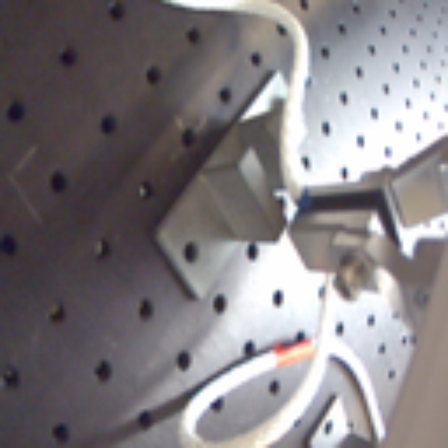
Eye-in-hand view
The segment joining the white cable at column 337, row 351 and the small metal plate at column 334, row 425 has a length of 37 mm.
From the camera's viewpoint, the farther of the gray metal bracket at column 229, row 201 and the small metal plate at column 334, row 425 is the small metal plate.
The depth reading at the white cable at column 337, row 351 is 201 mm.
